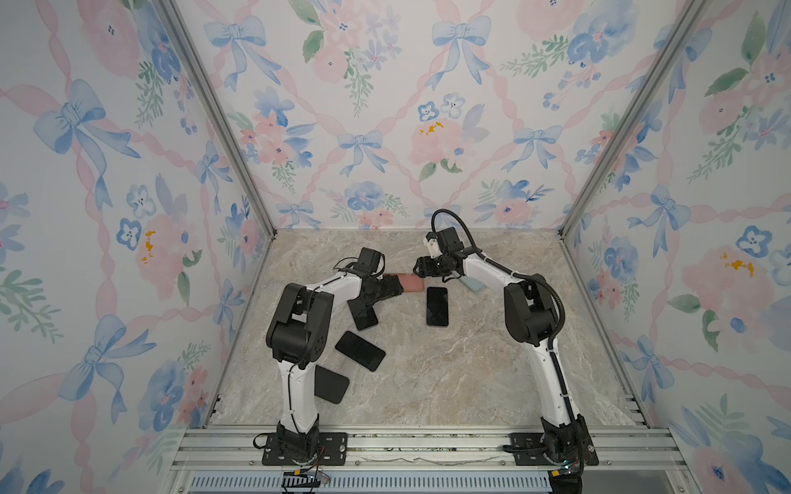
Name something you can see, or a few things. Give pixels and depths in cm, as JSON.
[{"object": "aluminium front rail frame", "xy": [443, 454], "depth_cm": 75.9}]
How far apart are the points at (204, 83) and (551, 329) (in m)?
1.04
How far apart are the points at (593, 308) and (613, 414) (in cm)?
36.6
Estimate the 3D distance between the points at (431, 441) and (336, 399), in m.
0.27
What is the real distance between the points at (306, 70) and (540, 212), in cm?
94.1
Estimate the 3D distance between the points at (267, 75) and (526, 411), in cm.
114.0
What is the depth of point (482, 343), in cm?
94.1
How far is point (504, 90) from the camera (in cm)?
86.8
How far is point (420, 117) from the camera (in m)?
0.93
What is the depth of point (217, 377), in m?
0.92
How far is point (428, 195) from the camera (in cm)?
114.8
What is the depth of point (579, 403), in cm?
83.3
